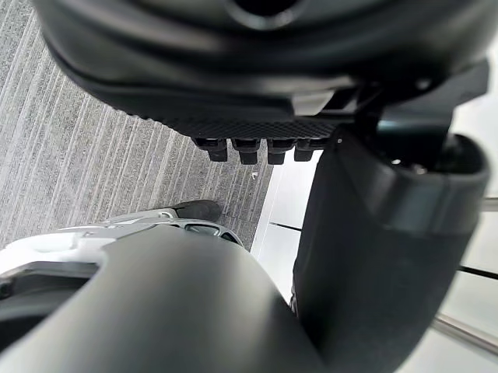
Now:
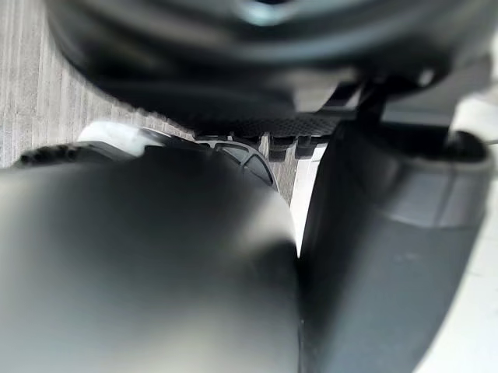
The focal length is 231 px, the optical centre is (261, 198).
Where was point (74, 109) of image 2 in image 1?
[34, 141]
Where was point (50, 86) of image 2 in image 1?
[15, 116]
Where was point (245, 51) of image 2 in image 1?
moved
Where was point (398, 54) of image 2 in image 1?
on the gripper
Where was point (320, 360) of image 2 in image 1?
out of view
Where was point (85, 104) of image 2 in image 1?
[48, 138]
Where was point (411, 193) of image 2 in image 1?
moved
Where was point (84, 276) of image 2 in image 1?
out of view
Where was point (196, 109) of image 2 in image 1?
on the gripper
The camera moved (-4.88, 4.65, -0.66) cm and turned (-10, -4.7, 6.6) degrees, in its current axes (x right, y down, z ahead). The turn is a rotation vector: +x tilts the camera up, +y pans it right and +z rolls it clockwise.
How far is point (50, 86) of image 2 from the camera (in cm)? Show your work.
Same point in image 1: (15, 116)
Lens distortion: too large to triangulate
Depth by eye: about 50.9 cm
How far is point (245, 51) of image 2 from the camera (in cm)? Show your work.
Same point in image 1: it moved, so can't triangulate
Depth by eye: about 4.2 cm
